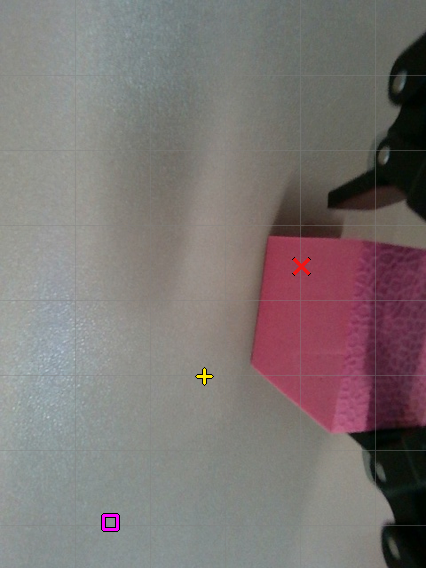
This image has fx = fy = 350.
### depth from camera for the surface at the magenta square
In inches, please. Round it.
It's about 6 inches away.

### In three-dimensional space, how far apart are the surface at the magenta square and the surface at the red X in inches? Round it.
I get 5 inches.

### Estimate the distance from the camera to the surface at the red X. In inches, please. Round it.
That's 5 inches.

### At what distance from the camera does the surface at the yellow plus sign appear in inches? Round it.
It's 6 inches away.

